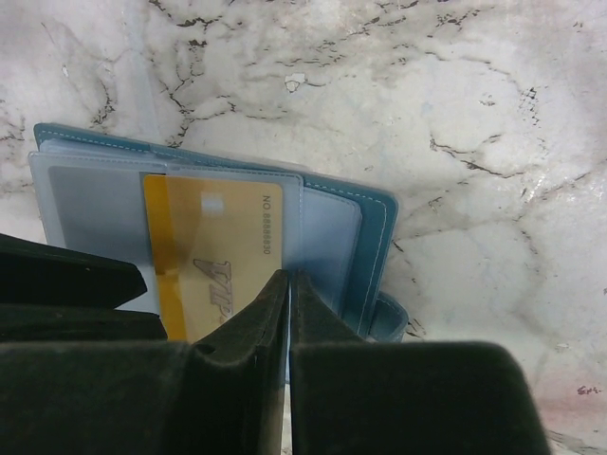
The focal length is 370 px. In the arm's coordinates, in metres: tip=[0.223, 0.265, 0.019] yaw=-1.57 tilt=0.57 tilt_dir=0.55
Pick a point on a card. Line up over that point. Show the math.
Card: at (215, 229)
Going straight down, the gripper lands at: (297, 269)
Error right in the image ~ -0.029 m
Error up in the image ~ 0.020 m
Image right, in the arm's axes = (cos(yaw), sin(yaw)) = (cos(-1.57), sin(-1.57)) = (0.001, -1.000)
Image up, in the arm's axes = (-sin(yaw), cos(yaw)) = (1.000, 0.001)
Move = error right * image right + error up * image up = -0.029 * (0.001, -1.000) + 0.020 * (1.000, 0.001) = (0.020, 0.029) m
Target = tip + move = (0.223, 0.265) + (0.020, 0.029) = (0.243, 0.294) m
Distance to move = sqrt(0.020**2 + 0.029**2) = 0.035 m
Lined up before moving (within 0.02 m)? 0.035 >= 0.02, so no
